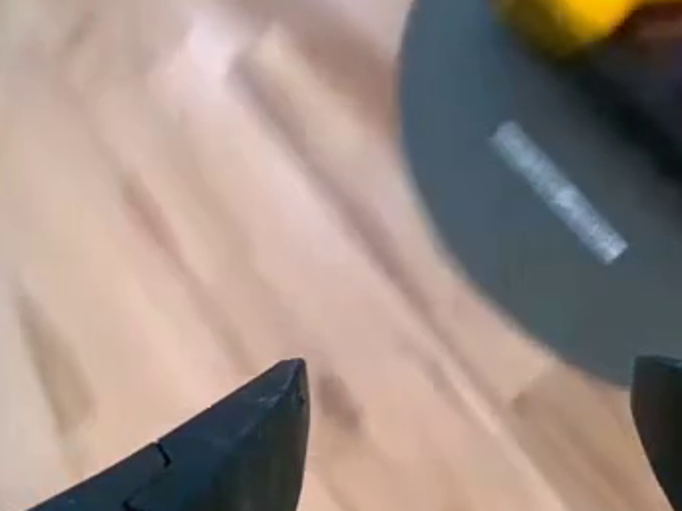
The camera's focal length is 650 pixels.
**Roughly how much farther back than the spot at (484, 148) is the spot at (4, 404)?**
2.2 inches

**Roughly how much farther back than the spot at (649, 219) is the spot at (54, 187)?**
5.1 inches

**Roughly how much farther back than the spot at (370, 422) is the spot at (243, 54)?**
3.6 inches

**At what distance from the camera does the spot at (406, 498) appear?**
13.1 inches

